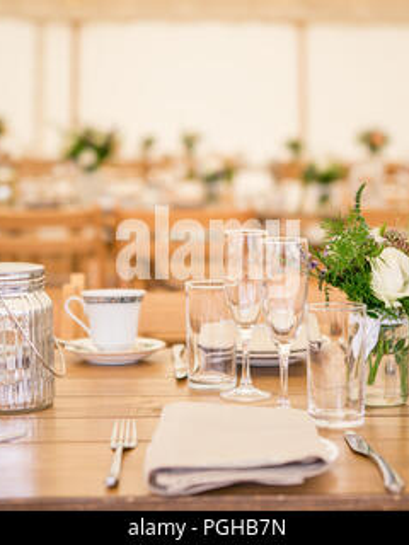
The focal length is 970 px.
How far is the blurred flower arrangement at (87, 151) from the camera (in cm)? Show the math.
Opposite edges: (65, 148), (117, 147)
True span ≈ 25.8 cm
Span in the image = √((117 - 65)² + (148 - 147)²) = 52 px
Depth = focal length × true span / span in the image = 970 × 25.8 / 52 = 481.3 cm
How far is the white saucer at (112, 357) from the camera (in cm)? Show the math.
Opposite edges: (63, 348), (165, 346)
True span ≈ 16.3 cm
Span in the image = √((165 - 63)² + (348 - 346)²) = 102 px
Depth = focal length × true span / span in the image = 970 × 16.3 / 102 = 155.0 cm
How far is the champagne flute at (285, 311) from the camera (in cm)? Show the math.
Opposite edges: (286, 236), (285, 407)
True span ≈ 21.5 cm
Span in the image = √((286 - 285)² + (407 - 236)²) = 171 px
Depth = focal length × true span / span in the image = 970 × 21.5 / 171 = 122.0 cm
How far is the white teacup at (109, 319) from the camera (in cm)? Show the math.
Opposite edges: (64, 308), (140, 308)
True span ≈ 12.3 cm
Span in the image = 140 - 64 = 76 px
Depth = focal length × true span / span in the image = 970 × 12.3 / 76 = 157.0 cm
